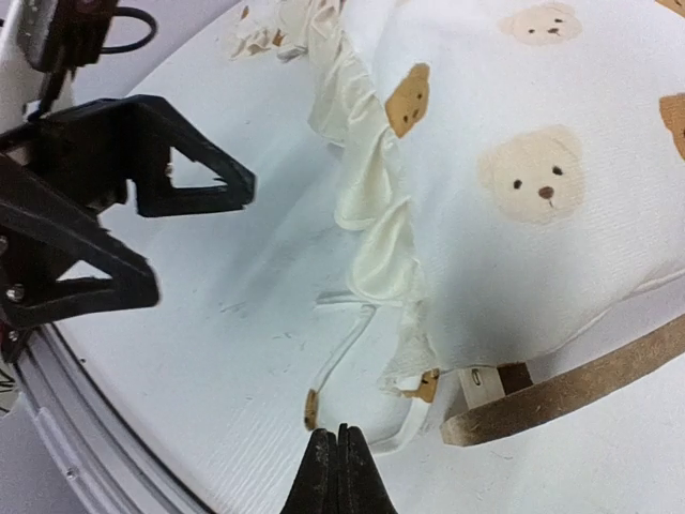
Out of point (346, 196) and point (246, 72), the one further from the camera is point (246, 72).
